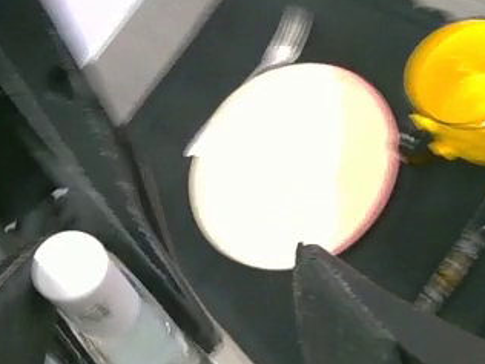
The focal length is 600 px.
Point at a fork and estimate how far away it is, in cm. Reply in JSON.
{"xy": [292, 34], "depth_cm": 64.4}
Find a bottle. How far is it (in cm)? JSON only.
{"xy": [145, 354], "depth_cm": 14.8}
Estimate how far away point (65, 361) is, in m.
0.15
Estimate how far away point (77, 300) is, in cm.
12.3
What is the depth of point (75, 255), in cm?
12.7
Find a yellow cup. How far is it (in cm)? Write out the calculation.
Position in the image: (479, 77)
Edge pixels: (478, 19), (478, 163)
Apparent size = 163 - 19 = 144 px
True size: about 11.3 cm
Distance = focal length * true size / apparent size = 600 * 11.3 / 144 = 47.1 cm
